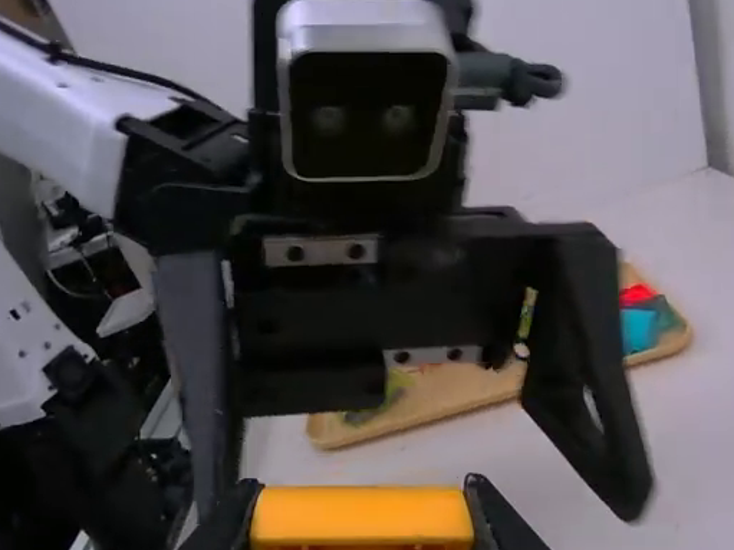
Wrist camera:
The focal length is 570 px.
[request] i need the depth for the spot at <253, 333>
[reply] 192 millimetres.
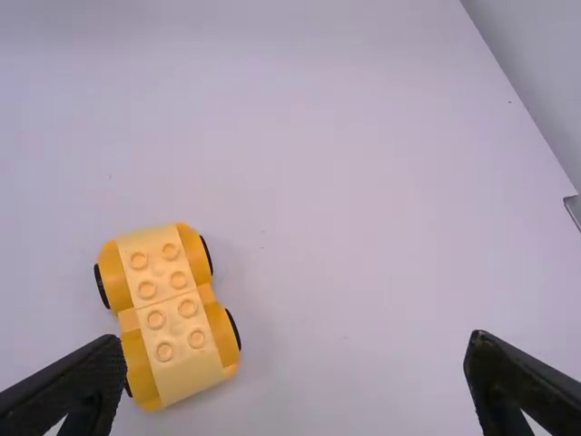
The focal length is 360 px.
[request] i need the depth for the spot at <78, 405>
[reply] 77 millimetres.
